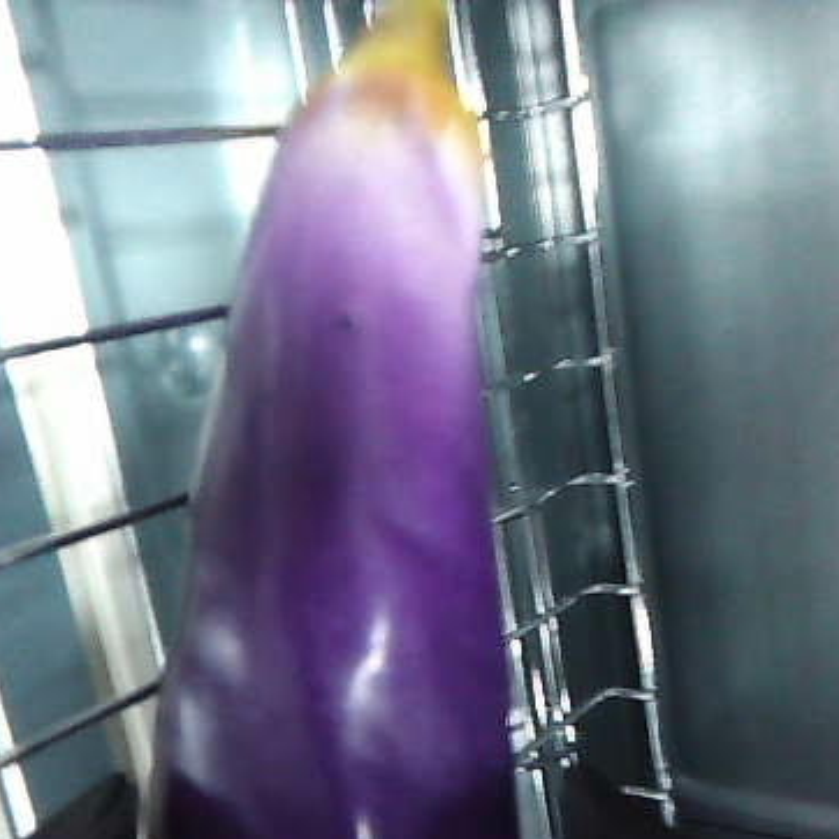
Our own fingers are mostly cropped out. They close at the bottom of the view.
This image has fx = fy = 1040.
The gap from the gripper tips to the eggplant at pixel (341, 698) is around 0.017m.
